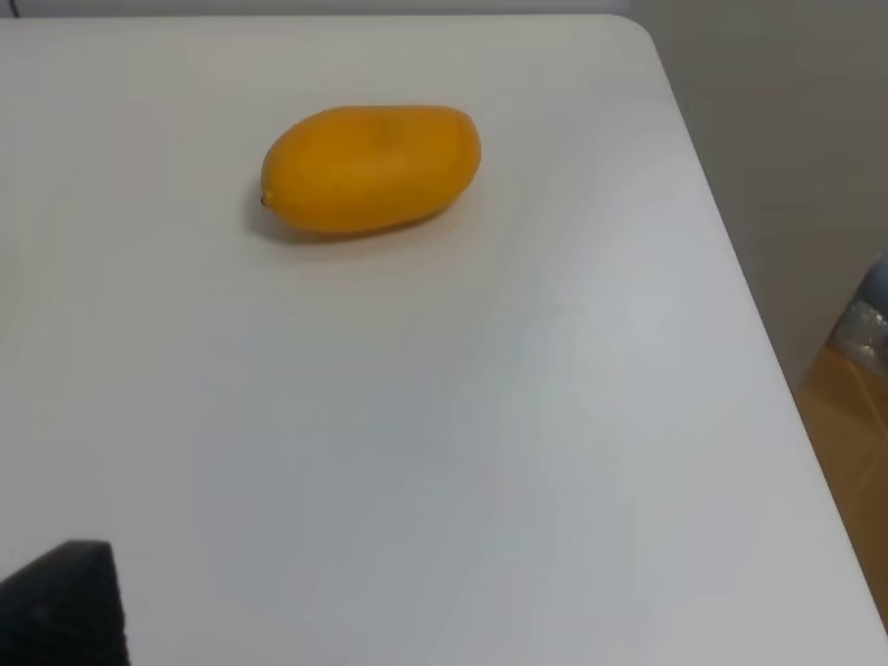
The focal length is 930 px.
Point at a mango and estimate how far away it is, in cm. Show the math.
Pixel: (370, 169)
Endpoints: (261, 171), (475, 171)
Size in pixels = 475 - 261 = 214 px
Real size ≈ 11.1 cm
Distance from the camera = focal length · real size / size in pixels = 930 · 11.1 / 214 = 48.2 cm
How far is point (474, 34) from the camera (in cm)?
62.4
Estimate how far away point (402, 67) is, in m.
0.599
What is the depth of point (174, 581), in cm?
37.1
